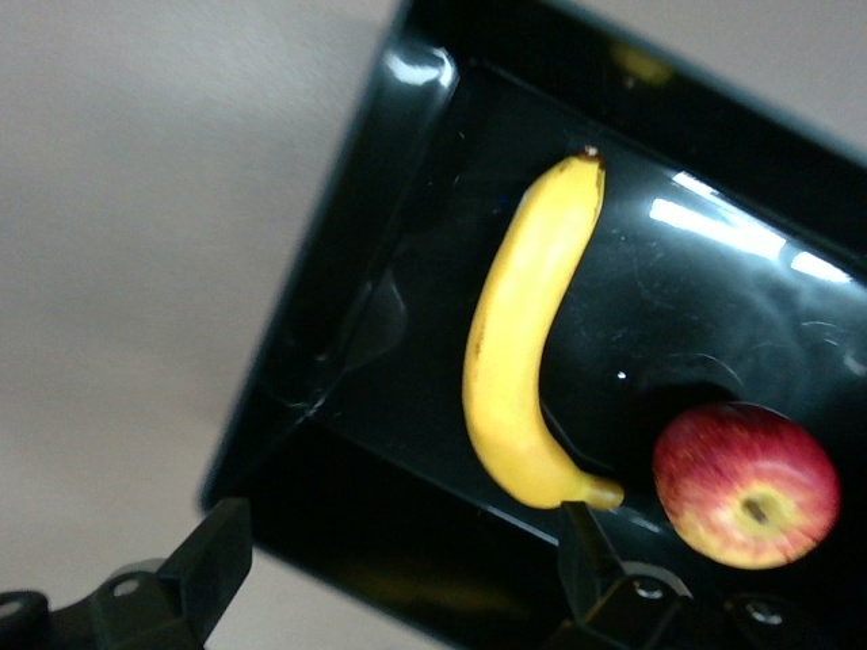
In the wrist camera, up or down from the end effector centerline, how far is the banana at [520, 364]? Tell me briefly.
Go 3.8 cm up.
Check whether the banana at [520, 364] lies right of the TCP. Reply YES or NO.
YES
remaining TCP advance to the banana at [520, 364]? Tell me briefly.
About 9.0 cm along the axis.
